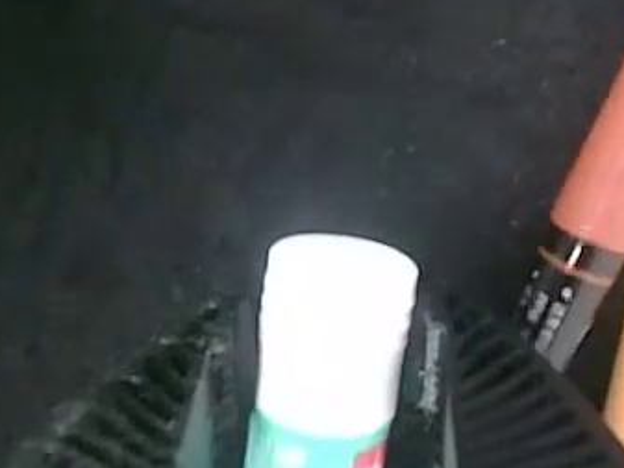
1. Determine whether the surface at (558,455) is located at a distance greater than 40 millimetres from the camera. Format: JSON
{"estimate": true}
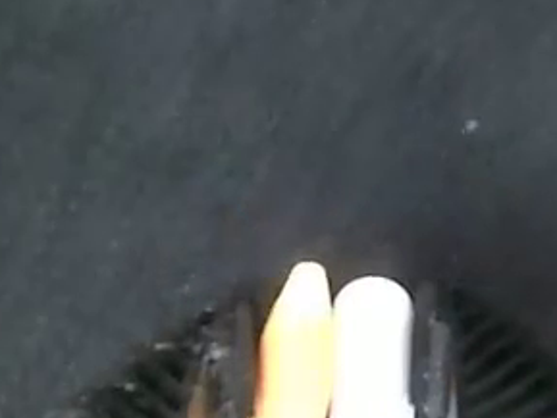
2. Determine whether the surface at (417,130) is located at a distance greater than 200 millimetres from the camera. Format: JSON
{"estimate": false}
